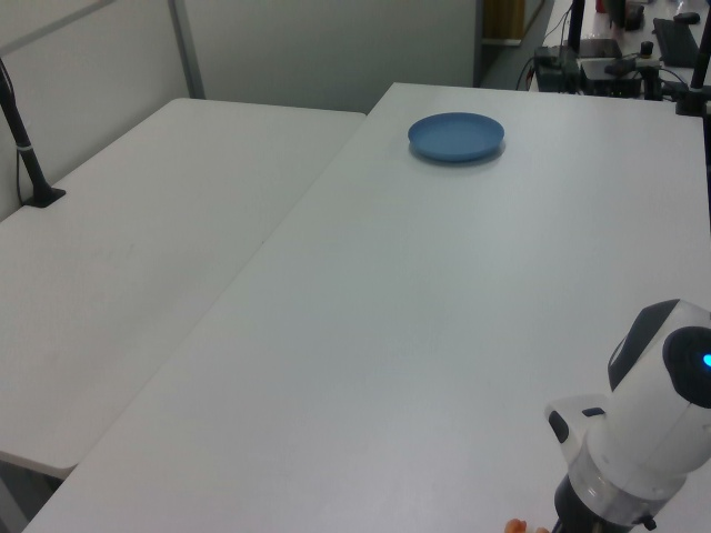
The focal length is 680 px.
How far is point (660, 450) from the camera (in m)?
0.52
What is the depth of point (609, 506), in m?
0.58
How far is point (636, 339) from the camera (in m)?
0.59
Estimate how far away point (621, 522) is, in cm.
58.8
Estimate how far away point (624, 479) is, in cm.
55.9
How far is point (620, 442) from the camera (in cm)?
55.0
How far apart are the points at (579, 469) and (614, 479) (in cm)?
4.2
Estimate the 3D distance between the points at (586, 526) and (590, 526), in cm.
0.5
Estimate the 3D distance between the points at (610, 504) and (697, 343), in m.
0.16
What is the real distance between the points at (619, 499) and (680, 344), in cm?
15.0
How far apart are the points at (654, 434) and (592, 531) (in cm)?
14.9
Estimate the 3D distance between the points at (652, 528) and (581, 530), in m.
0.07
